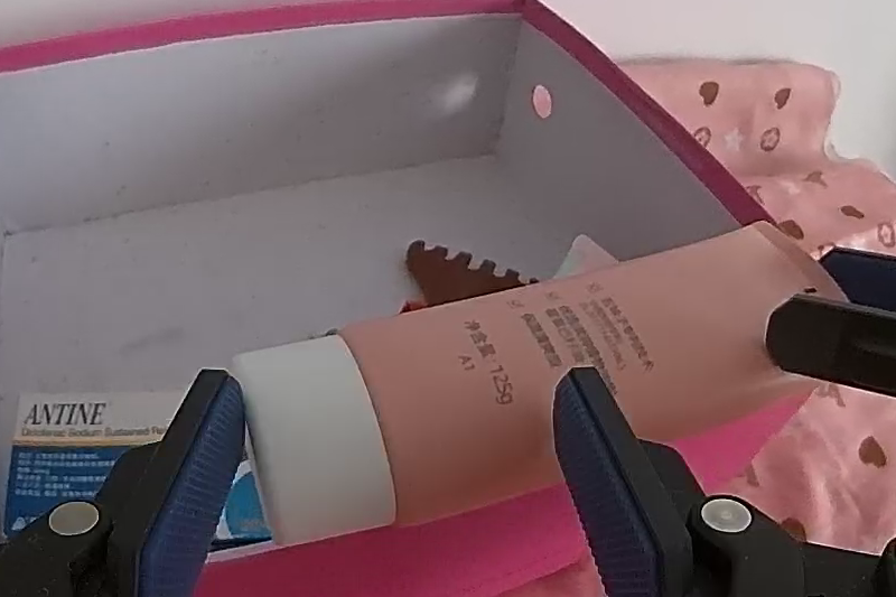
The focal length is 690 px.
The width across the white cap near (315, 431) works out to 0.9in.
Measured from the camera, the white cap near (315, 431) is 4.6in away.
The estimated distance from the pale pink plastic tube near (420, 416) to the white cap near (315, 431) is 0.8in.
